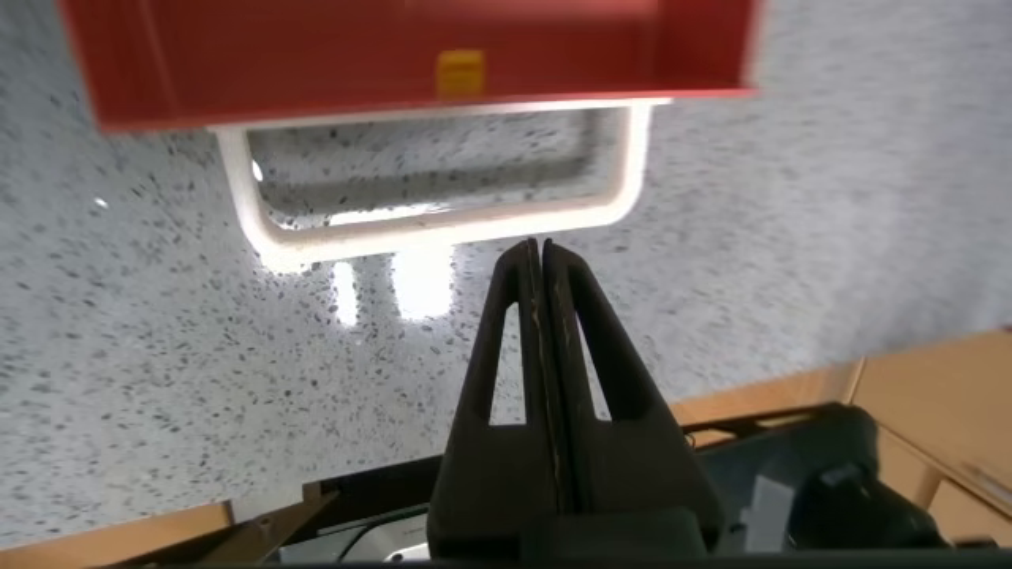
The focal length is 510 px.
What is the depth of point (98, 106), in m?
0.117
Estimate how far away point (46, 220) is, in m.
0.176
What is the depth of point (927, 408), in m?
1.392
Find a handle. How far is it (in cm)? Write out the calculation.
Location: (290, 247)
Edge pixels: (234, 198), (643, 165)
Size in the image = √((643 − 234)² + (198 − 165)²) = 410 px
Real size ≈ 15.0 cm
Distance from the camera = focal length × real size ÷ size in the image = 510 × 15.0 ÷ 410 = 18.7 cm
